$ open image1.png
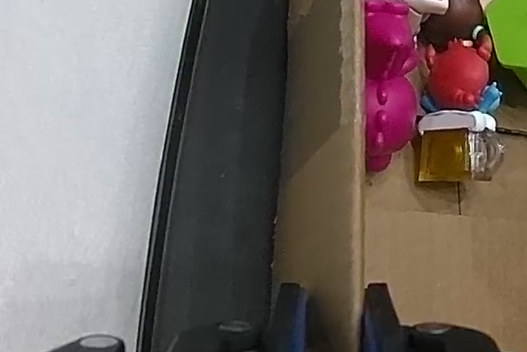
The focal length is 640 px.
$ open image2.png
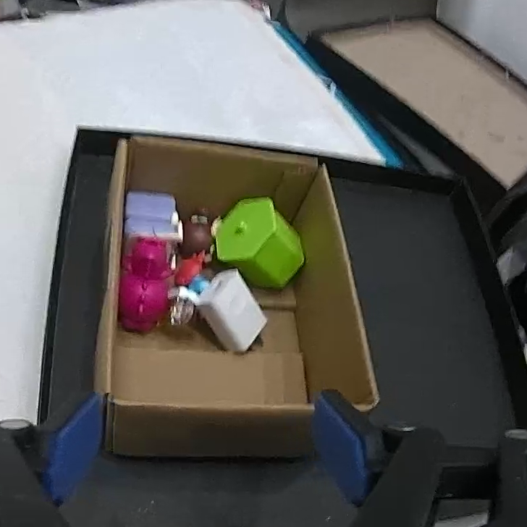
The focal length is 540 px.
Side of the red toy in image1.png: right.
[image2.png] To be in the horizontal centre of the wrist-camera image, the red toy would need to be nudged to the right.
